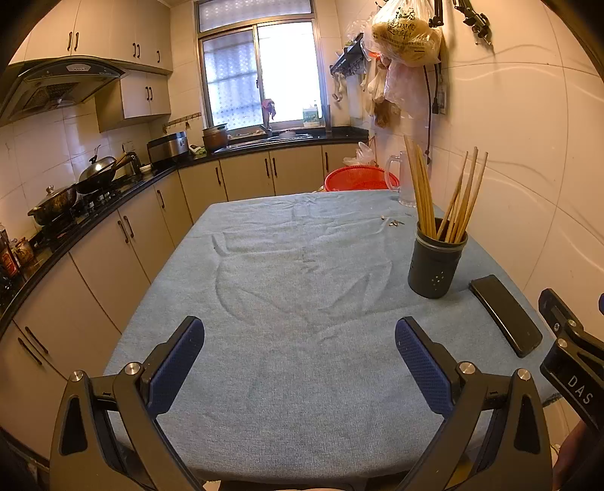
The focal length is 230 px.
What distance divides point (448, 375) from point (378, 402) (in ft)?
0.580

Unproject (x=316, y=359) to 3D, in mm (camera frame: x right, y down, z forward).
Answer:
(21, 125, 251)

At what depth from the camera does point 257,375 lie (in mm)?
237

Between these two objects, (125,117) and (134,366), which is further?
(125,117)

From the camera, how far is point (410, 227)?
1.610 feet

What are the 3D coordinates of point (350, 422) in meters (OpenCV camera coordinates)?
(0.050, 0.166, 0.179)

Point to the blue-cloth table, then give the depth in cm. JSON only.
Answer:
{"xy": [295, 302], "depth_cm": 33.7}

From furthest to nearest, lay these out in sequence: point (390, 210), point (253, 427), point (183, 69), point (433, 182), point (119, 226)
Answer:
point (183, 69) → point (119, 226) → point (433, 182) → point (390, 210) → point (253, 427)

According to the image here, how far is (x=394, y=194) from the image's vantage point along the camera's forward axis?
0.678 metres

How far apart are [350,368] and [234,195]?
5.321 ft

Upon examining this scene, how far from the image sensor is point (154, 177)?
1216 millimetres

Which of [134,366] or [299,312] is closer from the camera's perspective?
[134,366]

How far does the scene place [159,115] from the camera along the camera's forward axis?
5.163 ft

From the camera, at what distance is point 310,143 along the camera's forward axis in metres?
1.472

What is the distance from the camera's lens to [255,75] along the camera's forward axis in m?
1.697

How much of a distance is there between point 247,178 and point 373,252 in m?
1.384

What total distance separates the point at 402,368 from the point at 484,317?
0.165 metres

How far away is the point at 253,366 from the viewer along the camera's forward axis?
9.72 inches
